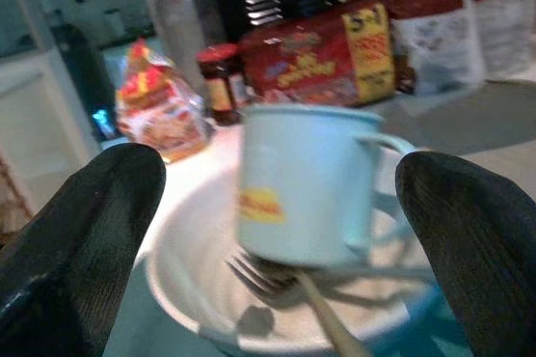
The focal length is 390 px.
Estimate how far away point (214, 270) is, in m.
0.241
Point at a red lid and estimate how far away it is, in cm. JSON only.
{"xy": [218, 53], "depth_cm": 53.5}
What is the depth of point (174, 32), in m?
0.575
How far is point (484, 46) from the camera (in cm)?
45.6
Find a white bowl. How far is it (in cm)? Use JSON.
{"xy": [188, 279], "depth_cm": 22.2}
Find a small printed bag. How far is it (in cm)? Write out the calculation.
Pixel: (154, 105)
Edge pixels: (124, 81), (206, 144)
Apparent span = sqrt((206 - 124)^2 + (144 - 81)^2) = 103 px
Physical span: about 12.8 cm
Distance from the camera = focal length * physical span / apparent span = 390 * 12.8 / 103 = 48.5 cm
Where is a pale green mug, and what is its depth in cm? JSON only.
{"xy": [309, 178], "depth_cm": 19.8}
